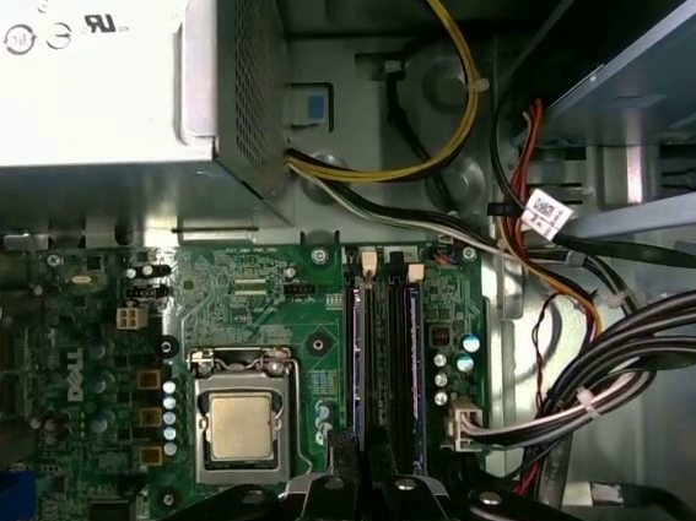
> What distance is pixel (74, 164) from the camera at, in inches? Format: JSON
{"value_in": 3.8}
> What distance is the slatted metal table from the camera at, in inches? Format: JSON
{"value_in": null}
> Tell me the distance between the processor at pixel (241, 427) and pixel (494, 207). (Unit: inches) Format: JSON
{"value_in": 6.1}
